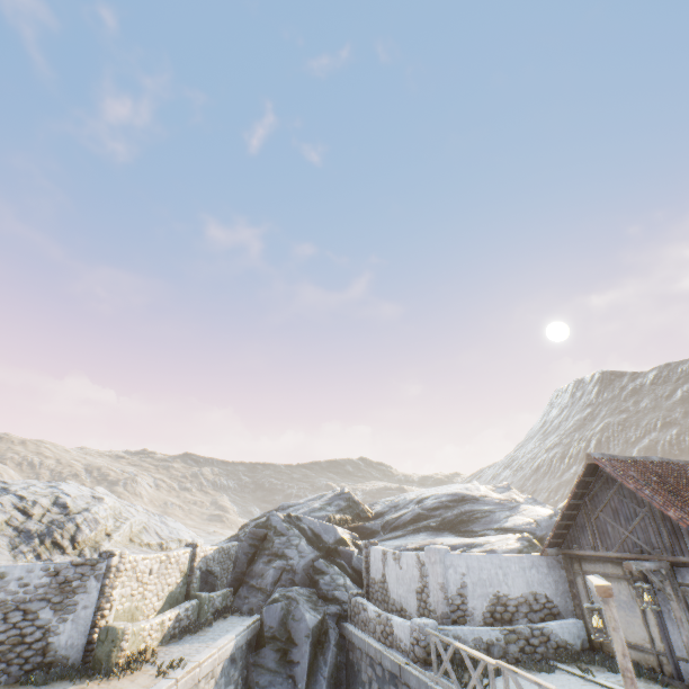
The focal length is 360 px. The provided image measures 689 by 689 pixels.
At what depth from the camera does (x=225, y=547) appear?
21.6 meters

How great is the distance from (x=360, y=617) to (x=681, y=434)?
3810 inches

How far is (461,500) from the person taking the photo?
92.8 ft

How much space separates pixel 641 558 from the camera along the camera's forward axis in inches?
423

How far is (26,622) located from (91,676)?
255cm

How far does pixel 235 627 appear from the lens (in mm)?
15931

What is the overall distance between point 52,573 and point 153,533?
13.9 metres

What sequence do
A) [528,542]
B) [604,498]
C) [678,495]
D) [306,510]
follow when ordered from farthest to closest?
[306,510] > [528,542] > [604,498] > [678,495]

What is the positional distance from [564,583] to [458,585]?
4146 mm

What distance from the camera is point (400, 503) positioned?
101ft

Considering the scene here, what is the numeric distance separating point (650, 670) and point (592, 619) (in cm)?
639

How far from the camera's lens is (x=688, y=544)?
9.76 m

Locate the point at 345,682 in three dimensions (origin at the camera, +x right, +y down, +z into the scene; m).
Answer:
(0.04, 14.03, 15.05)

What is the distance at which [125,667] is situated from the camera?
11.4 meters

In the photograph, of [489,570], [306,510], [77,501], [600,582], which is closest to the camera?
[600,582]

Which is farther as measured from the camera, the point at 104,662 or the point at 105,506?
the point at 105,506

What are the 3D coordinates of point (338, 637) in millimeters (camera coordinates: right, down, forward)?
(-257, 13126, 16205)

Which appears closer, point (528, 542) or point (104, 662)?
point (104, 662)

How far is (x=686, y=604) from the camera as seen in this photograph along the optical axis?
32.4 ft

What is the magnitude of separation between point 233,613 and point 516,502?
68.8ft

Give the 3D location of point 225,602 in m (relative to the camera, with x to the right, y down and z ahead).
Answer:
(-6.25, 13.72, 19.26)

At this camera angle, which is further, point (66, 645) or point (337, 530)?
point (337, 530)

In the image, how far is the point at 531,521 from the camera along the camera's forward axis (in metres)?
24.0
